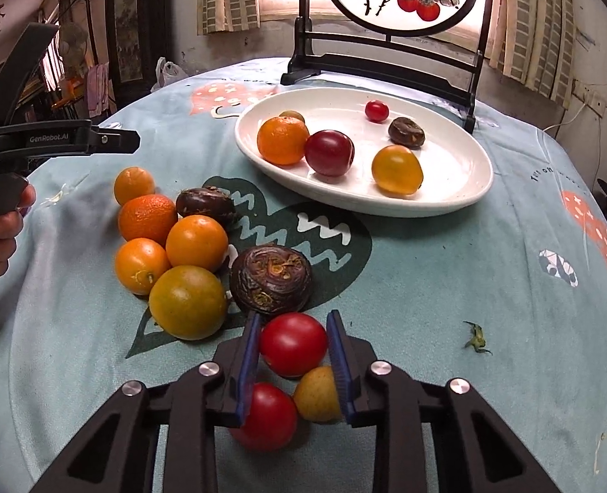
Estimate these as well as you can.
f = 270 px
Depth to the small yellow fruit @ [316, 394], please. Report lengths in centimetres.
10

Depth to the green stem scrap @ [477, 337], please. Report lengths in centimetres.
12

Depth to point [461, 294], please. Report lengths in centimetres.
15

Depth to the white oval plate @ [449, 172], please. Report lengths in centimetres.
23

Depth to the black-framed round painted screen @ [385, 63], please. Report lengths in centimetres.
39

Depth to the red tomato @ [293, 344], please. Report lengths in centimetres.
11

